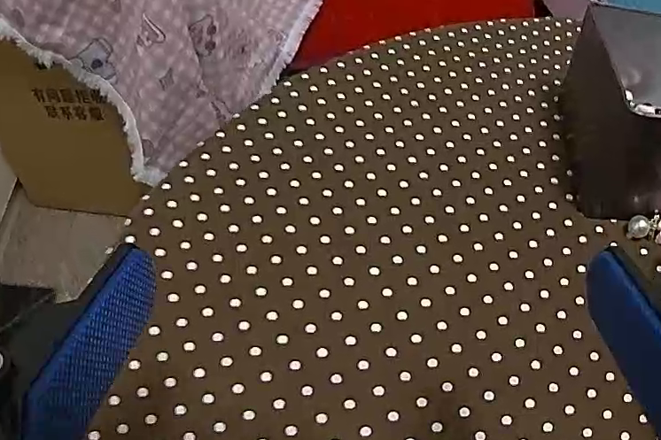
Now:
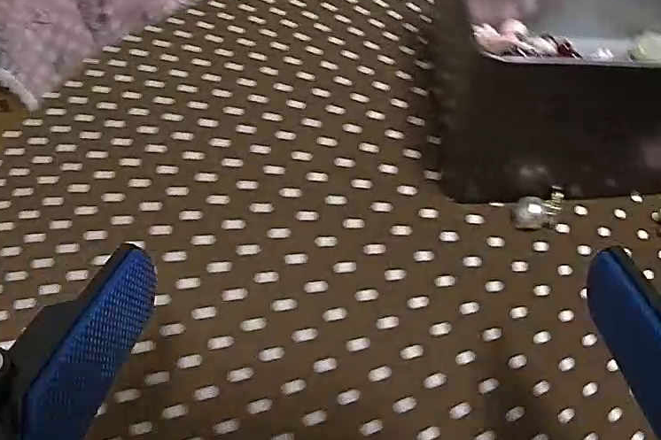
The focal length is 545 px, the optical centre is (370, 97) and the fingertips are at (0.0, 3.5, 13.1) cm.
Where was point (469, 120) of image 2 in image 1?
[598, 159]
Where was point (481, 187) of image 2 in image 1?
[606, 206]
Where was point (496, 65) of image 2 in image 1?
[642, 120]
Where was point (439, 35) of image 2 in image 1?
[568, 95]
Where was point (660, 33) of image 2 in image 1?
out of view
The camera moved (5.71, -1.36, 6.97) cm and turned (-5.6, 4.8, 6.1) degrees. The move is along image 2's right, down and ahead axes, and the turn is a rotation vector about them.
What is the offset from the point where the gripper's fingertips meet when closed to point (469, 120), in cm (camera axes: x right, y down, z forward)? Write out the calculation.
Same point in image 1: (598, 159)
Lens distortion: too large to triangulate
Depth by eye ≈ 16.7 cm
Right of the camera = (x - centre x) × depth / focal length = (469 - 370) × 16.7 / 545 = 3.0 cm
Down from the camera = (y - centre y) × depth / focal length = (120 - 97) × 16.7 / 545 = 0.7 cm
From the fingertips = (right, down, depth) - fingertips = (3.0, 0.7, 16.7) - (0.0, 3.5, 13.1) = (3.0, -2.8, 3.6) cm
Is that point where the fingertips would close? no
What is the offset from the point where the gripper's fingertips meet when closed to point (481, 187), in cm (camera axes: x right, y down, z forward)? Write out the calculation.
Same point in image 1: (606, 206)
Lens distortion: too large to triangulate
Depth by eye ≈ 18.3 cm
Right of the camera = (x - centre x) × depth / focal length = (481 - 370) × 18.3 / 545 = 3.7 cm
Down from the camera = (y - centre y) × depth / focal length = (187 - 97) × 18.3 / 545 = 3.0 cm
From the fingertips = (right, down, depth) - fingertips = (3.7, 3.0, 18.3) - (0.0, 3.5, 13.1) = (3.7, -0.5, 5.2) cm
Is that point where the fingertips would close? no
